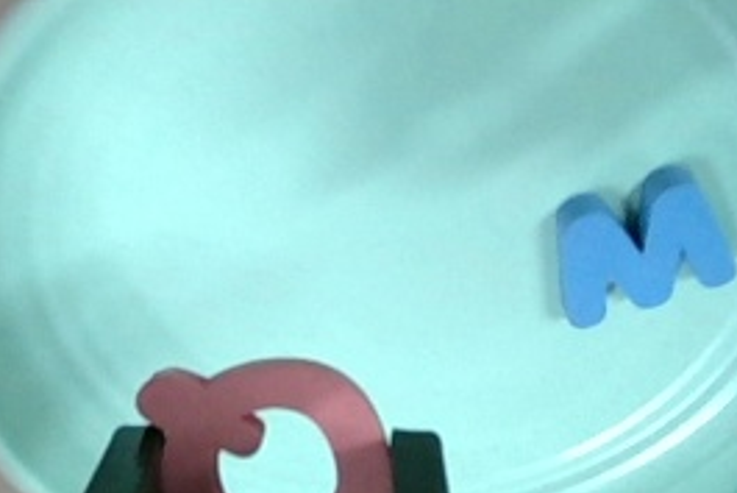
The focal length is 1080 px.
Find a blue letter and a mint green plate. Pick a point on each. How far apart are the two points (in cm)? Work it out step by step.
Blue letter: at (602, 254), depth ≈ 23.2 cm
Mint green plate: at (293, 118), depth ≈ 22.2 cm
Offset across the image ≈ 7.2 cm
Depth offset = 23.2 - 22.2 = 1.0 cm
Distance = sqrt(offset across the image^2 + depth offset^2) = sqrt(7.2^2 + 1.0^2) = 7.3 cm
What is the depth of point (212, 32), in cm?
21.0
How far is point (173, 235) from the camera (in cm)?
23.6
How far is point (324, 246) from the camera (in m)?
0.239
